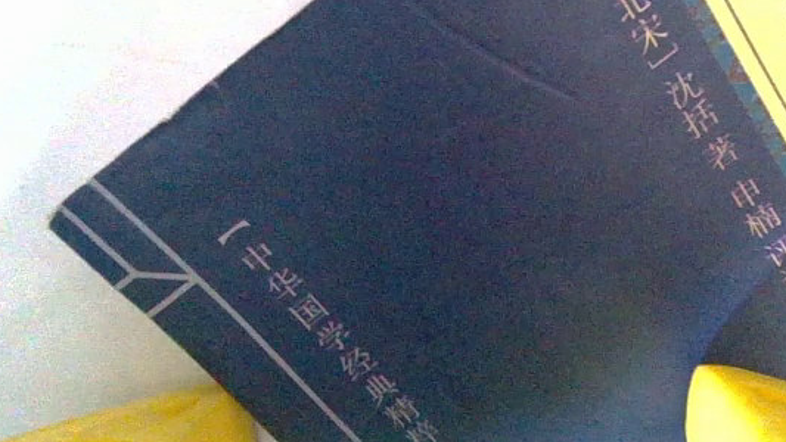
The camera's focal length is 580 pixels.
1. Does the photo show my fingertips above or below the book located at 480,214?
below
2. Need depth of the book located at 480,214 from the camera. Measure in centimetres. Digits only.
8.1
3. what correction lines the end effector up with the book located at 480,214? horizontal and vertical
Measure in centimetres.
0.1 to the right, 3.3 up
